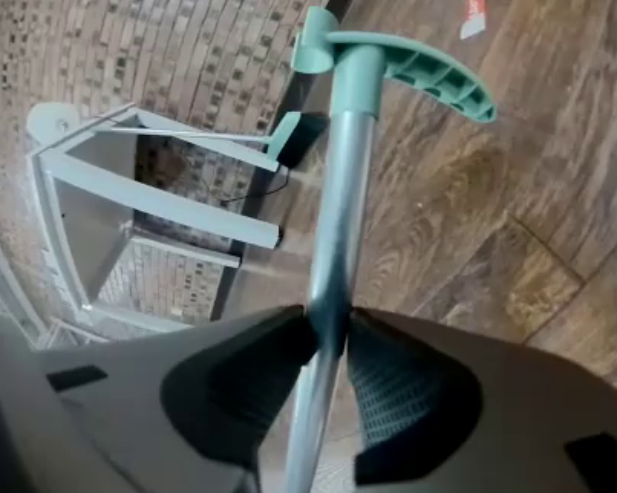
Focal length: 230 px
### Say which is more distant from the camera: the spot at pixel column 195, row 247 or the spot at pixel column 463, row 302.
The spot at pixel column 195, row 247.

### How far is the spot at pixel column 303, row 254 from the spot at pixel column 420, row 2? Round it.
50cm.

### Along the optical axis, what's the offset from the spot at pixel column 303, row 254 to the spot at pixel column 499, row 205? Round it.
-35cm.

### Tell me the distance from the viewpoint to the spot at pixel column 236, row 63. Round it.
74cm.

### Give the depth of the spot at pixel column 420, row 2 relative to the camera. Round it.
20cm.

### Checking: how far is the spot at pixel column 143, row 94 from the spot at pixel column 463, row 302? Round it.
126cm.

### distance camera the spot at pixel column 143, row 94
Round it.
77cm.

